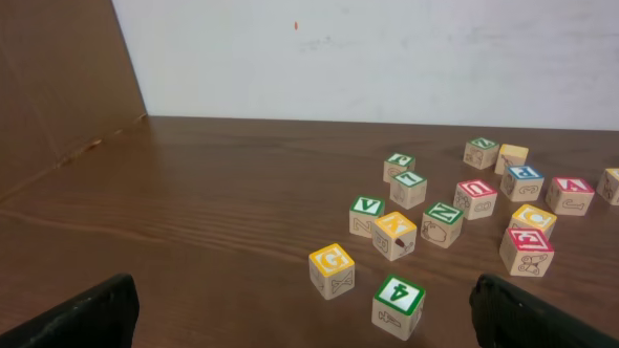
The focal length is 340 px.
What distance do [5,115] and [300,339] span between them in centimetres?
51.4

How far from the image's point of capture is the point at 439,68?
544 millimetres

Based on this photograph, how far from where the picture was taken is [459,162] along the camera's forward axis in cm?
47.6

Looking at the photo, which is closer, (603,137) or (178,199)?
(178,199)

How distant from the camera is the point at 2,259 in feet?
1.187

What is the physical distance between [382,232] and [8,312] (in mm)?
349

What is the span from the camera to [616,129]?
53.0cm

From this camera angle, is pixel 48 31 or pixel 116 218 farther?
pixel 48 31

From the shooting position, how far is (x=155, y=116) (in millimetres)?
717

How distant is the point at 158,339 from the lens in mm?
270

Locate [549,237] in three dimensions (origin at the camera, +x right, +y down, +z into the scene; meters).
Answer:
(0.238, 0.063, 0.342)

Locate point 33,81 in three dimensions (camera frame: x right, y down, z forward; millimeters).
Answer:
(-415, -139, 496)

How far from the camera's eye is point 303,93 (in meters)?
0.618

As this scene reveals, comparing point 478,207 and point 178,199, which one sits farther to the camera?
point 178,199

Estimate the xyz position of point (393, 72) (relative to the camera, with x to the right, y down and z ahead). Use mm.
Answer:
(139, -167, 564)

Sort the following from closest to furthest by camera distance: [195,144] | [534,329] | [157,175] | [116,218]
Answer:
[534,329] → [116,218] → [157,175] → [195,144]

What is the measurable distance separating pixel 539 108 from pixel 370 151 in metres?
0.279

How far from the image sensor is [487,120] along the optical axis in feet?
1.860

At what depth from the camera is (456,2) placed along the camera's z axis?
1.621ft

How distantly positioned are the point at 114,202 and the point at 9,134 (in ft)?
0.650

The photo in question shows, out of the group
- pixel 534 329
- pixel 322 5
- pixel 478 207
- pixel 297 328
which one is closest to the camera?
pixel 534 329

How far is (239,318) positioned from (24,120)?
465mm

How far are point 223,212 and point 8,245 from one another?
247 millimetres
